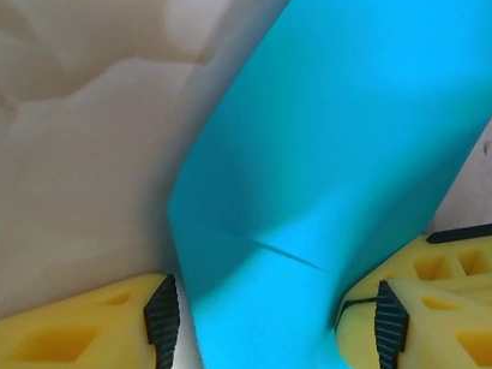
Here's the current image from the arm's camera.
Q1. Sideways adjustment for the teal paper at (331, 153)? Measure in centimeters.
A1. Right 1.3 cm

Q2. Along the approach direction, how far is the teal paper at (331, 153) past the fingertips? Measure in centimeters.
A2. 3.1 cm

